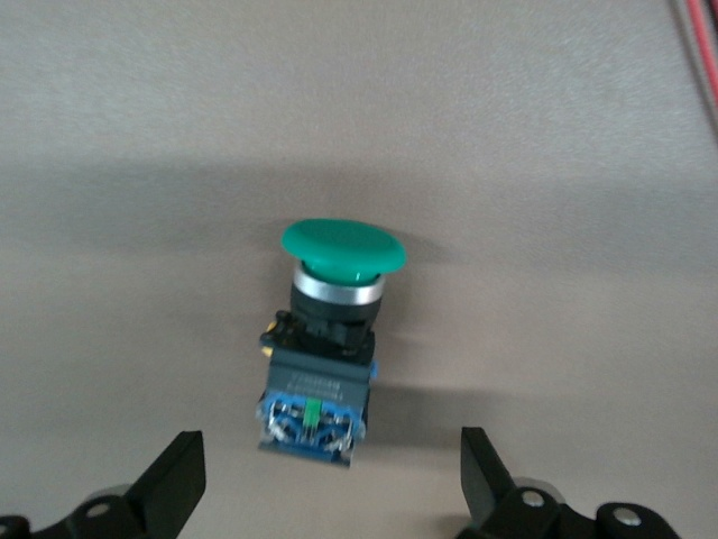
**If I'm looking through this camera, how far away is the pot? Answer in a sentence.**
There isn't a pot in this view.

